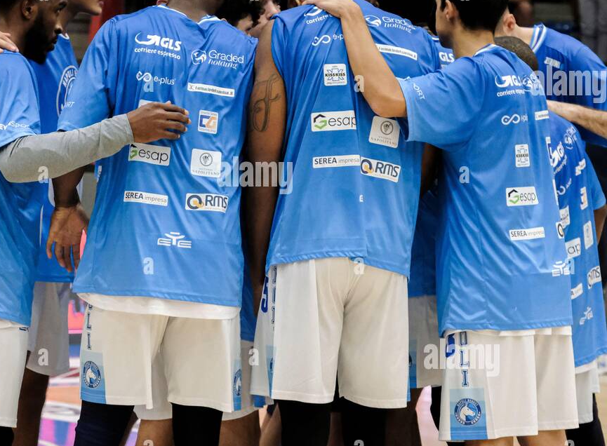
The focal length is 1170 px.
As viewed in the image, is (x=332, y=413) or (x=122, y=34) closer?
(x=122, y=34)

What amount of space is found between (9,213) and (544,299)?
1.82 m

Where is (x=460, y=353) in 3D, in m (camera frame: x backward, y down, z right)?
(-3.96, 0.44, 0.53)

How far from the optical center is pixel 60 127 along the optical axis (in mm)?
3721

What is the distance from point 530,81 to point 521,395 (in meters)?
1.07

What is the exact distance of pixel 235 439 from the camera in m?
4.48

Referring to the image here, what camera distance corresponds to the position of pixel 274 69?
3.93 m

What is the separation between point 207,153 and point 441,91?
80 centimetres

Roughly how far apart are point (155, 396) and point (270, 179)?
2.72 ft

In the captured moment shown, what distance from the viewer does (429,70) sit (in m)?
4.07

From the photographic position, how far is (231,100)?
389 centimetres

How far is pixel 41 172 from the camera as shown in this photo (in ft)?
12.0

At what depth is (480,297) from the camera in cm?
395

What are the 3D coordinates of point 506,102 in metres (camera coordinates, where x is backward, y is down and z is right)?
(-3.99, -0.41, 0.68)

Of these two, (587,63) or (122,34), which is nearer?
(122,34)

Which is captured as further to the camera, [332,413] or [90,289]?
[332,413]

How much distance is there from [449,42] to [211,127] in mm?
985

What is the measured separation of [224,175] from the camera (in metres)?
3.84

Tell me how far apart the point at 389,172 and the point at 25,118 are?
1.20 metres

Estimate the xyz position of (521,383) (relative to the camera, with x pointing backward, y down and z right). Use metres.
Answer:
(-3.94, 0.53, 0.72)

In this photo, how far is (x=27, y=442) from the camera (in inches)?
171
